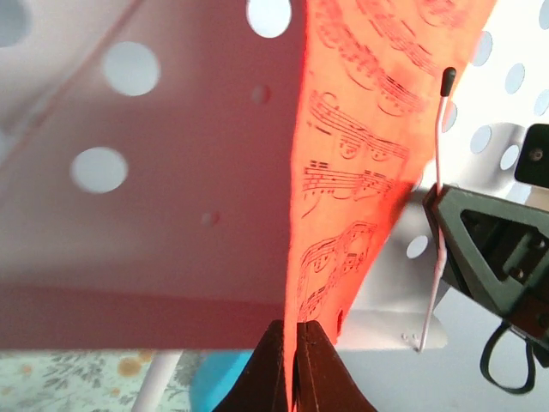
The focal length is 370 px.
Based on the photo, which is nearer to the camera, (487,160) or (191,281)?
(191,281)

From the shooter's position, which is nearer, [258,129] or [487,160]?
[258,129]

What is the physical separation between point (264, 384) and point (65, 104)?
0.423ft

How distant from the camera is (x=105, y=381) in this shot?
0.641m

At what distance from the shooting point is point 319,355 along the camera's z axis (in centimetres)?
7.1

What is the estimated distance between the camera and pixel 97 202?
6.36 inches

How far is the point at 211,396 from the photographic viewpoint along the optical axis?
0.653 m

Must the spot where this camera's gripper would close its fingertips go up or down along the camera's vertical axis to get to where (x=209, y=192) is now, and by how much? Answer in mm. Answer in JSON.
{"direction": "up", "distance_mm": 41}

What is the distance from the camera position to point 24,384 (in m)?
0.587

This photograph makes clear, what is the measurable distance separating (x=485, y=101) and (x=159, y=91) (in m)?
0.202

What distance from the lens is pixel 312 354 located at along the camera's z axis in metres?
0.072

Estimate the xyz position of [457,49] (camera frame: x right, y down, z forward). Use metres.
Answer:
(0.096, -0.082, 0.188)

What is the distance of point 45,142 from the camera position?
14.4 centimetres

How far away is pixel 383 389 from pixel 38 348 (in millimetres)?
839

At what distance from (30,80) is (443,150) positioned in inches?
8.73

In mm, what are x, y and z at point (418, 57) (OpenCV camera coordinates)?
(67, -69, 169)

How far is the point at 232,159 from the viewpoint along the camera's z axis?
0.180m

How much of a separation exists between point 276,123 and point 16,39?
0.342ft

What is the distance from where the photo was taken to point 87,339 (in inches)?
6.22

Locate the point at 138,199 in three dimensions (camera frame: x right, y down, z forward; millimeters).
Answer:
(-61, -3, 169)

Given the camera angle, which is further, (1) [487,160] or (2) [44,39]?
(1) [487,160]

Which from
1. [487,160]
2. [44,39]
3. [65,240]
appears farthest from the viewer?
[487,160]

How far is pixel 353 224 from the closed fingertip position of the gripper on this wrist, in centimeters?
8.9

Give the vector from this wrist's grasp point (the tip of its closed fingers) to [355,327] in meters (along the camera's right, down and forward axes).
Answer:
(0.051, 0.051, 0.162)

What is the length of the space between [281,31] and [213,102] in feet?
0.143

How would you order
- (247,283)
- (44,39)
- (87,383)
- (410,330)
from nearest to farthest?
(44,39), (247,283), (410,330), (87,383)

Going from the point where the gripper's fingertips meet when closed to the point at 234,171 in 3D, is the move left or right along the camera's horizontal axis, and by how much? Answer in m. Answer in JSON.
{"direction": "left", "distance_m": 0.025}
